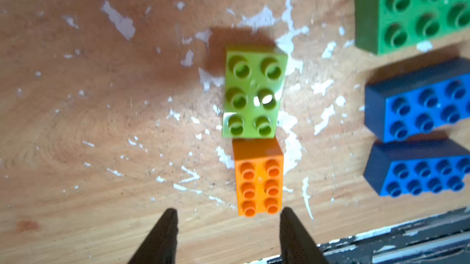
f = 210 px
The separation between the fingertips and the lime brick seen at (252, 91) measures 2 inches.
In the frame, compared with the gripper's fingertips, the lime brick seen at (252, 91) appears higher.
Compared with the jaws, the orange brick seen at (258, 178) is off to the right.
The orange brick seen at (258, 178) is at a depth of 5 inches.
